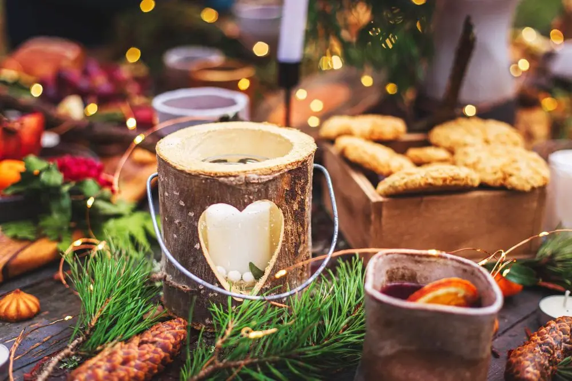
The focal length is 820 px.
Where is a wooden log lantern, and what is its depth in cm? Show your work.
Pixel: (234, 211)
Edge pixels: (205, 324), (256, 123)
Size in the image = √((256 - 205)² + (324 - 123)²) = 207 px
Real size ≈ 14.3 cm
Distance = focal length · real size / size in the image = 820 · 14.3 / 207 = 56.6 cm
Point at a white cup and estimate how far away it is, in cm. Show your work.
Pixel: (199, 105)
Edge pixels: (154, 109), (249, 101)
Size in the image = √((249 - 154)² + (109 - 101)²) = 95 px
Real size ≈ 9.1 cm
Distance = focal length · real size / size in the image = 820 · 9.1 / 95 = 78.5 cm
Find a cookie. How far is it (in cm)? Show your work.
Pixel: (428, 180)
Edge pixels: (378, 185), (477, 175)
Size in the image = √((477 - 378)² + (185 - 175)²) = 100 px
Real size ≈ 7.5 cm
Distance = focal length · real size / size in the image = 820 · 7.5 / 100 = 61.5 cm
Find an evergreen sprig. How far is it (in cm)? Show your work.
Pixel: (112, 297)
Edge pixels: (112, 245), (113, 341)
Size in the image = √((113 - 112)² + (341 - 245)²) = 96 px
Real size ≈ 6.7 cm
Distance = focal length · real size / size in the image = 820 · 6.7 / 96 = 57.2 cm
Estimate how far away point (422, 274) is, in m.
0.533
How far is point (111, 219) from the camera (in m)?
0.679
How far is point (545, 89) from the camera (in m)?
0.956
